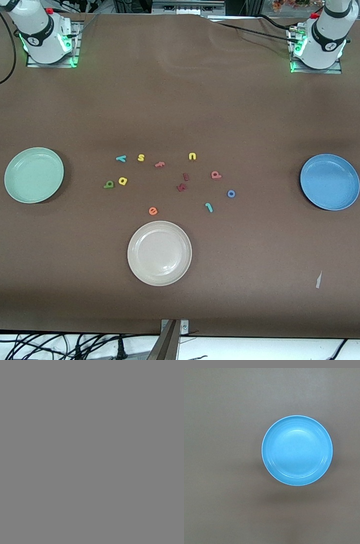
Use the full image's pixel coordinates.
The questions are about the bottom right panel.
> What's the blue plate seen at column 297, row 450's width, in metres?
Somewhere near 0.197 metres.
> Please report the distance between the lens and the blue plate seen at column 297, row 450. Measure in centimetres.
The blue plate seen at column 297, row 450 sits about 53.4 centimetres away.
